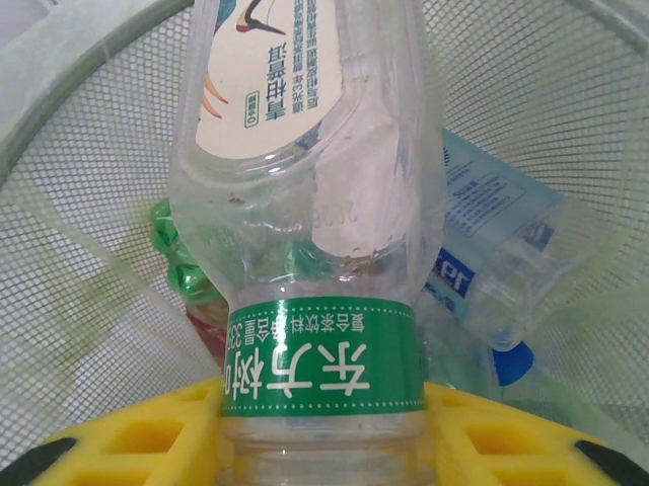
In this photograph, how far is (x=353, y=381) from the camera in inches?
2.53

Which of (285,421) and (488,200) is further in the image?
(488,200)

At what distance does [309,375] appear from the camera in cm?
6.4

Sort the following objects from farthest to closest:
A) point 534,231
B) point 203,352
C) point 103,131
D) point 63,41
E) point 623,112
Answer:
point 203,352 → point 103,131 → point 63,41 → point 534,231 → point 623,112

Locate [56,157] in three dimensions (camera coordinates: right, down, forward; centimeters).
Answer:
(-12.3, -4.1, 18.1)

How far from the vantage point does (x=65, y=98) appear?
0.177 metres

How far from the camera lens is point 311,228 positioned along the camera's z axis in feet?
0.239

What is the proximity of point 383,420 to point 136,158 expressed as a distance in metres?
0.198

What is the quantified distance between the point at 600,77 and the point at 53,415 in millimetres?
245

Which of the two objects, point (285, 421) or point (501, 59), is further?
point (501, 59)

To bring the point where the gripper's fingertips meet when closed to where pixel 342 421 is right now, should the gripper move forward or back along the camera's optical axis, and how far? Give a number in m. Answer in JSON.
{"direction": "back", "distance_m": 0.031}

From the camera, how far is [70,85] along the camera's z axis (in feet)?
0.577

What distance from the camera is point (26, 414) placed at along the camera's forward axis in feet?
0.514

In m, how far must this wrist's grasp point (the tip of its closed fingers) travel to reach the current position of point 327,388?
0.032

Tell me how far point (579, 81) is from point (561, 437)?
12.7 cm

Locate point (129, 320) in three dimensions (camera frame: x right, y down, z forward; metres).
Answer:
(-0.112, 0.043, 0.228)

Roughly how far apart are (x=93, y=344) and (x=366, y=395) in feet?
0.608

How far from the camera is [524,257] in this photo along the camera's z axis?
14.4 centimetres

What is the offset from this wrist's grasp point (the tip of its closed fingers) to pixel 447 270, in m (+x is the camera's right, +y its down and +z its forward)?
(0.047, -0.026, 0.062)

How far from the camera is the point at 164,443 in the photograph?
7.2 centimetres

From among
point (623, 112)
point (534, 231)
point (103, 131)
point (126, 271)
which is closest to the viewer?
point (623, 112)

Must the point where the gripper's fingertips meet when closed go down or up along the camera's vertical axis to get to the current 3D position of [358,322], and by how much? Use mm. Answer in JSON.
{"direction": "up", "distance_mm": 23}

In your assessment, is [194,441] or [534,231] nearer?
[194,441]

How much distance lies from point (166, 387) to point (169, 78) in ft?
0.564

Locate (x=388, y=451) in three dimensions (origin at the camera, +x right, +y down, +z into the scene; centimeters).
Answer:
(1.0, 3.3, 6.3)

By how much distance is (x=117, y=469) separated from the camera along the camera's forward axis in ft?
0.190
